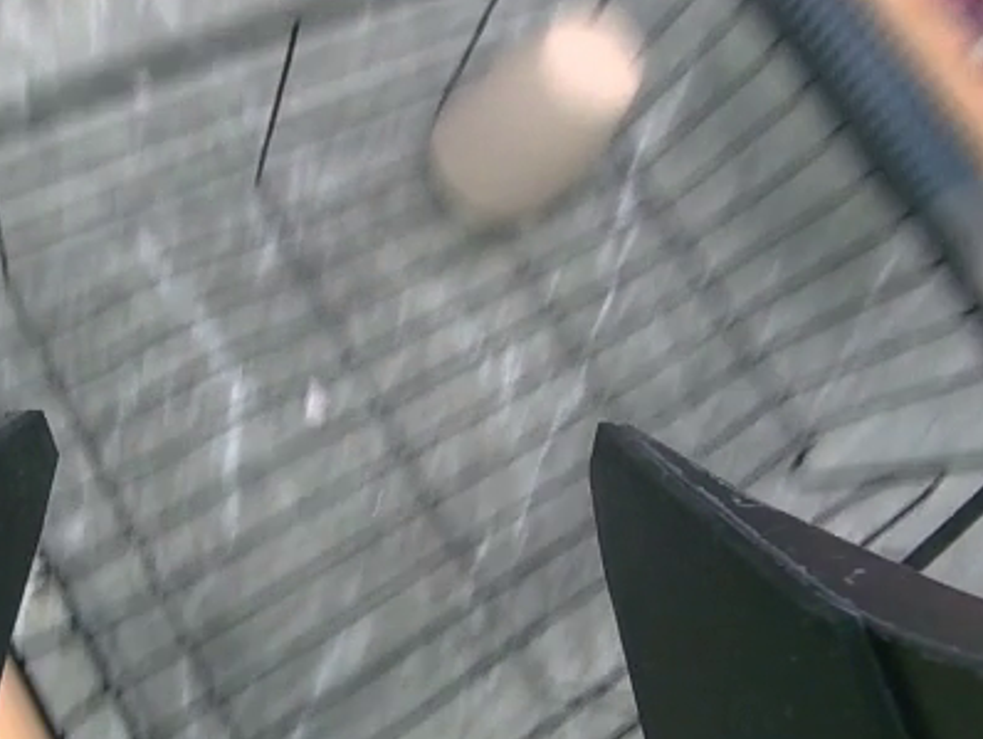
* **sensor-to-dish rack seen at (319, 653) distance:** 18.1 inches
